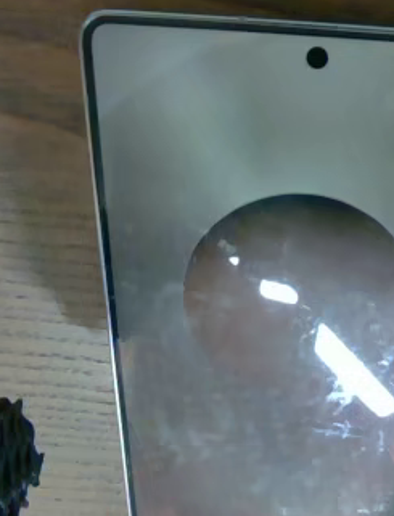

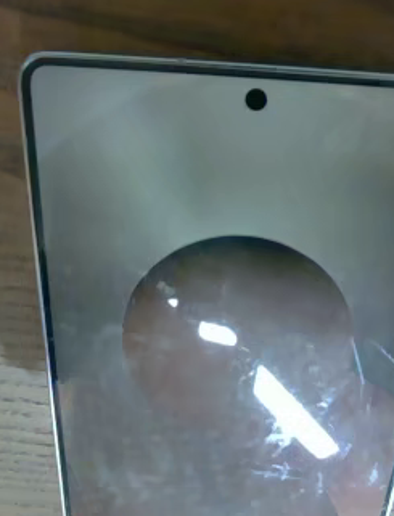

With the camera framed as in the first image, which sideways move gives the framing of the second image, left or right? right
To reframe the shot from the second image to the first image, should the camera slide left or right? left
